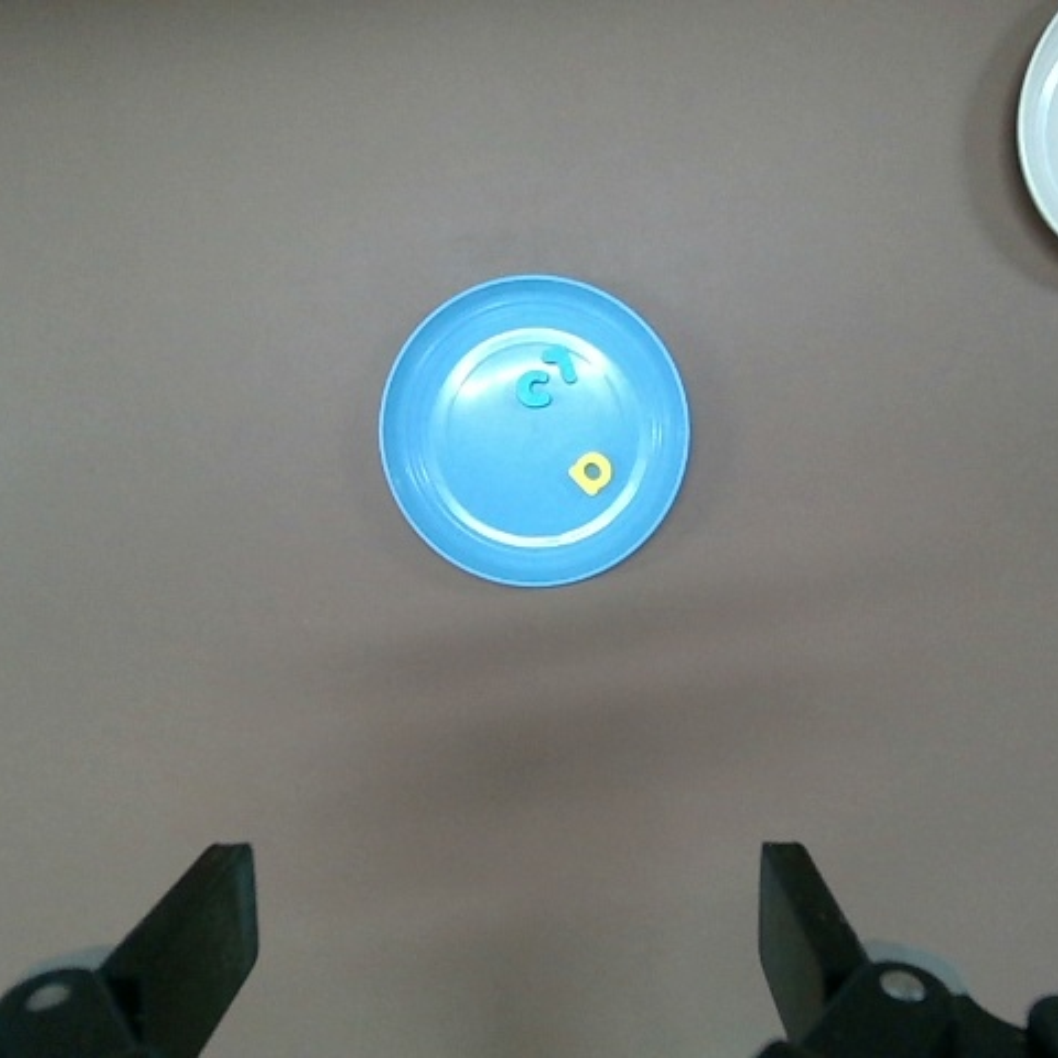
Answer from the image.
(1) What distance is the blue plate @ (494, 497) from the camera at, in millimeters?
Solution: Looks like 566mm.
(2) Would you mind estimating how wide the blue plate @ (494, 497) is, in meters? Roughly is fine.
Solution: 0.20m wide.
